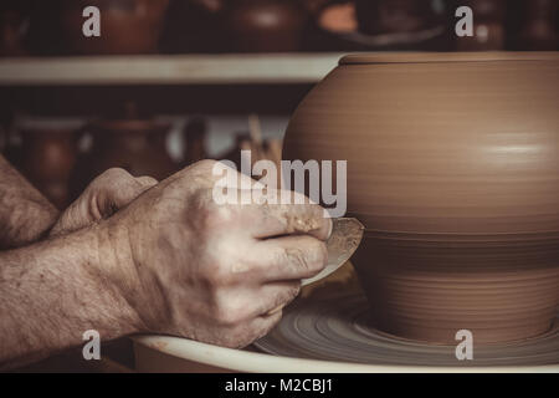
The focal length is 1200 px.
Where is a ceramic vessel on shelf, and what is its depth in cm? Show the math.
Pixel: (127, 149)
Edge pixels: (81, 158), (165, 143)
Span in pixels = sqrt((165 - 81)^2 + (158 - 143)^2) = 85 px
Real span: about 17.0 cm
Depth = focal length * real span / span in pixels = 1200 * 17.0 / 85 = 240.0 cm
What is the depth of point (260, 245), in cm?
98.0
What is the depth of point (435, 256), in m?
1.087
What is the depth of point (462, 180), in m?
1.046
